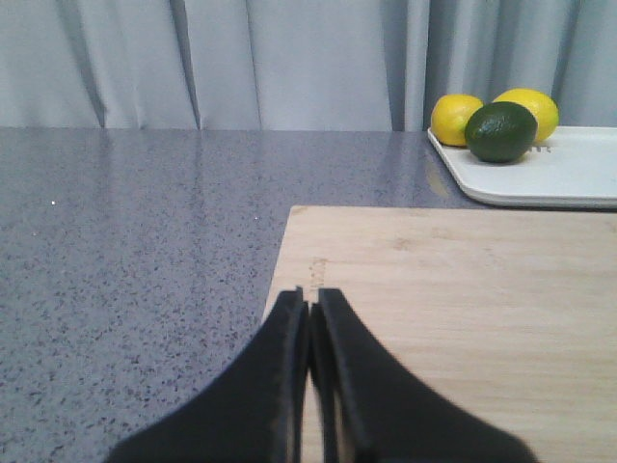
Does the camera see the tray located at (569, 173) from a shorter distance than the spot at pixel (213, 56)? Yes.
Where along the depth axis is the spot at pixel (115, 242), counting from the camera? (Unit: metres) 0.353 metres.
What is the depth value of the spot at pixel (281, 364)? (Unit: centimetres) 8.2 centimetres.
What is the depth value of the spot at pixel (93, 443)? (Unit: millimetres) 188 millimetres.
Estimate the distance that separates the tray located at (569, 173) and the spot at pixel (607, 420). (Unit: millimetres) 363 millimetres.
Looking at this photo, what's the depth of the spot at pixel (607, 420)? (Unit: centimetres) 18.4 centimetres.
